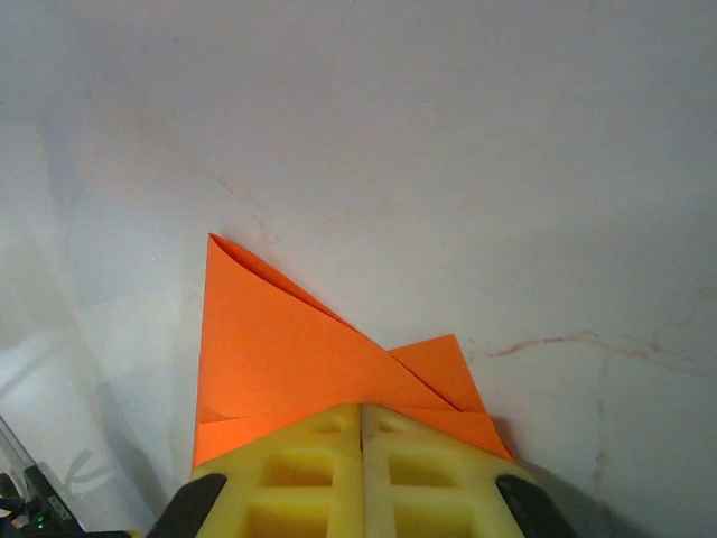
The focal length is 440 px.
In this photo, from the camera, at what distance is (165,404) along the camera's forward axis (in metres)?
0.169

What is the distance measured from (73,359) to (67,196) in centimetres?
10.3

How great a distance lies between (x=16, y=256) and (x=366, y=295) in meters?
0.298

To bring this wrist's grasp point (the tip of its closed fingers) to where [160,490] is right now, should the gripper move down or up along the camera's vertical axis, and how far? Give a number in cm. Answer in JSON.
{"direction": "down", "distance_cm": 6.6}

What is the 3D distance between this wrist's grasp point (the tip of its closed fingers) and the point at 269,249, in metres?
0.045

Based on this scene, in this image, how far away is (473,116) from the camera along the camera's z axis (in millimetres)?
64

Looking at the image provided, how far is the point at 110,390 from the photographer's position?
21.2 cm

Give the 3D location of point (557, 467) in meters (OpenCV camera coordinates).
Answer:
(0.031, 0.031, 0.068)

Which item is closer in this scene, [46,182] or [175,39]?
[175,39]

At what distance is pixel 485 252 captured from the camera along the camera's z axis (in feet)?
0.223

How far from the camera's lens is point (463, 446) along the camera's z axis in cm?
7.2

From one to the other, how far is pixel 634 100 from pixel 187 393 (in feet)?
0.495

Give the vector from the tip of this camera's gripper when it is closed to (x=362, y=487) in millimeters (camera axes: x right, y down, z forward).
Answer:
(-1, -3, -33)

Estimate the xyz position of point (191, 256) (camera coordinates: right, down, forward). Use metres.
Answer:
(-0.049, -0.004, 0.129)

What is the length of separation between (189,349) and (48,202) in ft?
0.430

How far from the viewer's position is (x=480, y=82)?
63 mm

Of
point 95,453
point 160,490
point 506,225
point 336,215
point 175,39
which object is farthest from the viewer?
point 95,453

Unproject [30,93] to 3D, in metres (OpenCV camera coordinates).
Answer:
(-0.145, -0.078, 0.194)

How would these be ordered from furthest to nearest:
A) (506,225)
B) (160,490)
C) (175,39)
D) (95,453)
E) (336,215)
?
(95,453), (160,490), (175,39), (336,215), (506,225)

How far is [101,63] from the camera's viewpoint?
0.141m

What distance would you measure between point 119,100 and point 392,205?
0.361ft

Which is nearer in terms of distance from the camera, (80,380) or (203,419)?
(203,419)

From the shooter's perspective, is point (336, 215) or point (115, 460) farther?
point (115, 460)

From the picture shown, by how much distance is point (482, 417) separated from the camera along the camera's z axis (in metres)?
0.074

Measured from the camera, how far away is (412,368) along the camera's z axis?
0.082 m

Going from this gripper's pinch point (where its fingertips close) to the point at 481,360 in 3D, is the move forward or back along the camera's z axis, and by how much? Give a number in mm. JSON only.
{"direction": "back", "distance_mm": 21}

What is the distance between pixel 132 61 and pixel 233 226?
0.062 m
